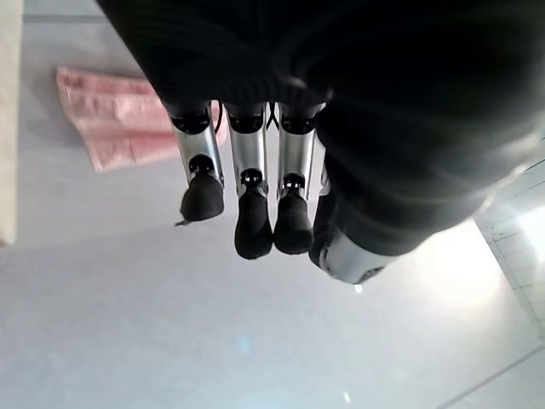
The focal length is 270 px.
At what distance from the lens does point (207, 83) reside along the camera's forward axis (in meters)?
0.07

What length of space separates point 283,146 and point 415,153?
84 mm

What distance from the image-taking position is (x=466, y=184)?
63mm

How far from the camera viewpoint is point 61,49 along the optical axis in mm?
498

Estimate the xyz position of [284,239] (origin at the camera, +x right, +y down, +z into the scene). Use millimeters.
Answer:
(3, 9, 134)

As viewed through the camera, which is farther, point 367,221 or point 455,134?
point 367,221

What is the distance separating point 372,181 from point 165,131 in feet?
2.41

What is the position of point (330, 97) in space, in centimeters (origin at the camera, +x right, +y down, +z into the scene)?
(1.2, -2.8, 6.0)

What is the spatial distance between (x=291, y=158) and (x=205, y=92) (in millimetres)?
65

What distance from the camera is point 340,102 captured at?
0.06 m

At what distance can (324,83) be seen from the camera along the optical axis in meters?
0.06

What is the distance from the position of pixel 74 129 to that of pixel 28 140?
10.8 cm

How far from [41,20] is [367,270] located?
2.178 ft

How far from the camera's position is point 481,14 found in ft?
0.12

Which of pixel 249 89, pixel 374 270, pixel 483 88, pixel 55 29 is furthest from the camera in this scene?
pixel 55 29

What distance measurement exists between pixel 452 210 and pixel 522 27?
0.04 meters

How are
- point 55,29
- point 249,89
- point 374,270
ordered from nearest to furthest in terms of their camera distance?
point 249,89 → point 374,270 → point 55,29

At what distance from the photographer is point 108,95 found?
21.74 inches

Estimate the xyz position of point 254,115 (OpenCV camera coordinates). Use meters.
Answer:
(-0.012, -0.050, 0.126)

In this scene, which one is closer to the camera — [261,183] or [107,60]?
[261,183]

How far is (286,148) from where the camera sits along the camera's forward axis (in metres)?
0.13

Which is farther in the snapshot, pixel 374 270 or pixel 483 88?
pixel 374 270

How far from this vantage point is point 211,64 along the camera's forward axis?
2.50 inches
